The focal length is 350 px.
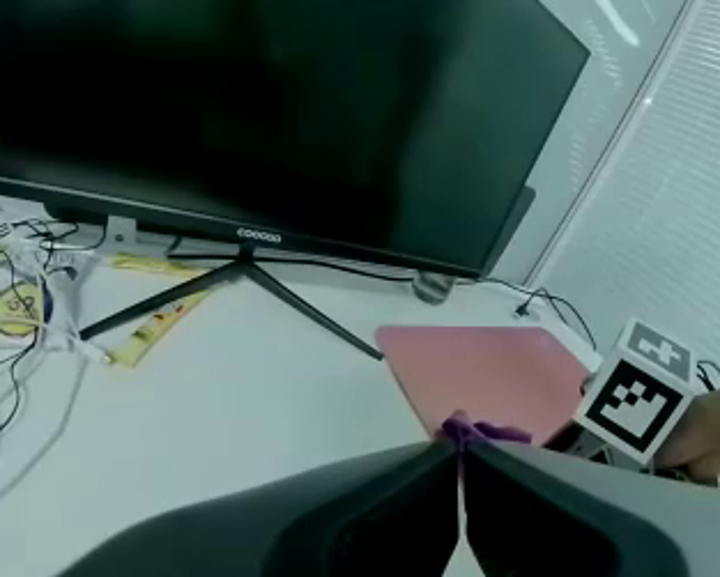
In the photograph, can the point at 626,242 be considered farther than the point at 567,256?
No

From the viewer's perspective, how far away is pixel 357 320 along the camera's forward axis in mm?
502

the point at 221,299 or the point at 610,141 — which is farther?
the point at 610,141

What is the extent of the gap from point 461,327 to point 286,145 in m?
0.407

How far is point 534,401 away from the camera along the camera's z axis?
0.463 m

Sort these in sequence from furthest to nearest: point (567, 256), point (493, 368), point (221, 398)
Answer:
point (567, 256) → point (493, 368) → point (221, 398)

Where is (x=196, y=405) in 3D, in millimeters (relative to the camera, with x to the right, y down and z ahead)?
(-149, 104, 310)

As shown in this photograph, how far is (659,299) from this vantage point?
60.6 centimetres

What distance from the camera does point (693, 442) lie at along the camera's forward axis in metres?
0.164

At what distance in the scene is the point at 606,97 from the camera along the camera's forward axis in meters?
0.613

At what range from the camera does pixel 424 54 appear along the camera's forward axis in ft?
0.987

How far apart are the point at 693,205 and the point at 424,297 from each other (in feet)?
2.166

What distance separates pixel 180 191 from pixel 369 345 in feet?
0.901

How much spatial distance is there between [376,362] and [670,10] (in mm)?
1077

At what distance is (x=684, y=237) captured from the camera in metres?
0.555

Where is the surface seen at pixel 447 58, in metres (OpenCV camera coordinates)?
(0.078, -0.238, 0.308)

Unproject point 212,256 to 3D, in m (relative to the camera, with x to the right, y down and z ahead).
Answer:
(-0.198, -0.041, 0.472)

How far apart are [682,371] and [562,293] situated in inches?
29.83

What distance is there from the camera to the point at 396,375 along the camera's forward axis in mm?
428

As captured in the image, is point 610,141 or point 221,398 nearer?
point 221,398

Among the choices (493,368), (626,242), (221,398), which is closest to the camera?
(221,398)

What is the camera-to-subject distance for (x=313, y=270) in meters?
0.577

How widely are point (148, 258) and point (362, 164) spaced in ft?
0.970
